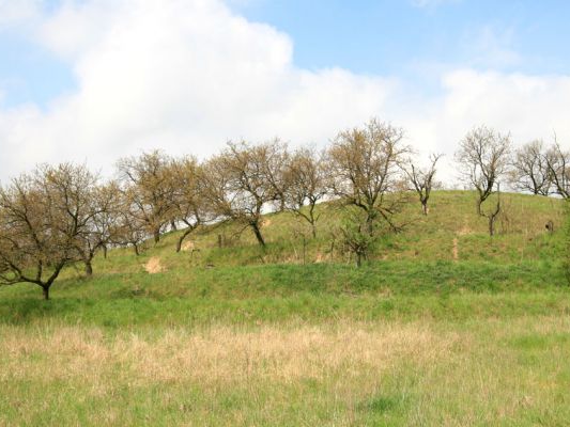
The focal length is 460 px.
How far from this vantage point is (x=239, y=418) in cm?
724

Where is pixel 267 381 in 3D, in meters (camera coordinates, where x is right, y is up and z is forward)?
(-0.36, -3.55, 9.64)

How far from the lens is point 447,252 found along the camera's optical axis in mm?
33364

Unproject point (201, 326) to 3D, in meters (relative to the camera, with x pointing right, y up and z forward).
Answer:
(-3.47, -4.71, 19.16)

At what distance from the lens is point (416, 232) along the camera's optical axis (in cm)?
3851

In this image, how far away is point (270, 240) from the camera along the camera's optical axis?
41.9m

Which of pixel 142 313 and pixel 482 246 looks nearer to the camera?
pixel 142 313

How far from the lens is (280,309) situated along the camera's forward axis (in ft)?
72.4

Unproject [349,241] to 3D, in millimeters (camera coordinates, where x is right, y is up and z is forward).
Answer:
(4134, -1825, 29320)

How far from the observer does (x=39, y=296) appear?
1191 inches

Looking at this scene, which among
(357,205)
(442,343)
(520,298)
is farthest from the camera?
(357,205)

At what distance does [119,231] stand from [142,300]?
32.9 ft

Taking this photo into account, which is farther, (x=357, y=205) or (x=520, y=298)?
(x=357, y=205)

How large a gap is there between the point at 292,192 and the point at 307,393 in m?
34.5

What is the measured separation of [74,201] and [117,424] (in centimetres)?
2705

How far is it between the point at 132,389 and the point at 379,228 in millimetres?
28937

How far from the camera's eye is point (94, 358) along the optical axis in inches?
494

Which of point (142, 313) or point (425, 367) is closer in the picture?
point (425, 367)

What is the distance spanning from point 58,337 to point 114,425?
9.42 metres

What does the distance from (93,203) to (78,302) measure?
30.2 ft

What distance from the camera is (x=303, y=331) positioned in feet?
49.2

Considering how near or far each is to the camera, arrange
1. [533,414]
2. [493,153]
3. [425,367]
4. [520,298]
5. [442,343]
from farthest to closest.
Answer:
[493,153] > [520,298] > [442,343] > [425,367] > [533,414]

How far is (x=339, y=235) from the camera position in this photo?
3314 cm
